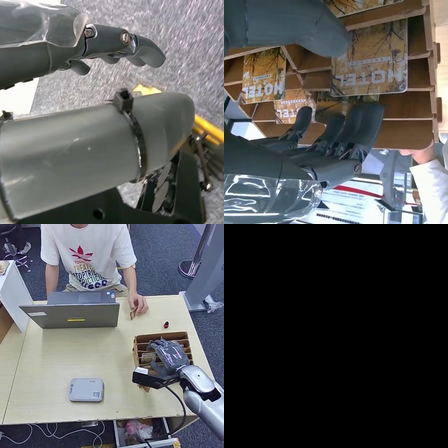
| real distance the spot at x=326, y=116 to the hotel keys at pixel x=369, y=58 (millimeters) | 69 |
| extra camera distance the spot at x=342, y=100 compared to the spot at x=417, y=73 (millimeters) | 34 |
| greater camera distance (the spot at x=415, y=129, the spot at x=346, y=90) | spot at x=415, y=129 |
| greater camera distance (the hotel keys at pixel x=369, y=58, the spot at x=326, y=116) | spot at x=326, y=116 |
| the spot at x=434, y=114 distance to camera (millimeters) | 149 |
